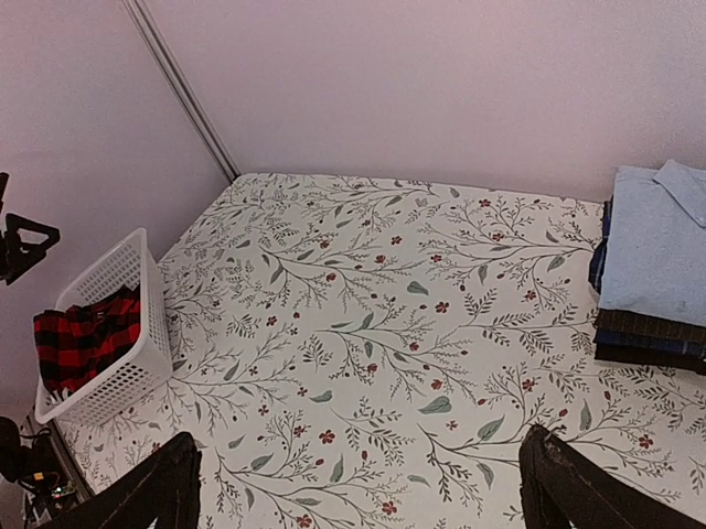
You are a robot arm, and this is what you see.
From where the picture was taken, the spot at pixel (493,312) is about 41.1 cm away.
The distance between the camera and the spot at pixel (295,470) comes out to 35.7 cm.
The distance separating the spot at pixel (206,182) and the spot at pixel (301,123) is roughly 34.2 cm.
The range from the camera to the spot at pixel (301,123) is 67.9 cm.
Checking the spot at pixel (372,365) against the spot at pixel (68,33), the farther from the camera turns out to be the spot at pixel (68,33).
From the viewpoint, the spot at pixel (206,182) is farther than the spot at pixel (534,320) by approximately 49.6 cm.
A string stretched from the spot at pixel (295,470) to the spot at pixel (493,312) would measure 28.3 cm.
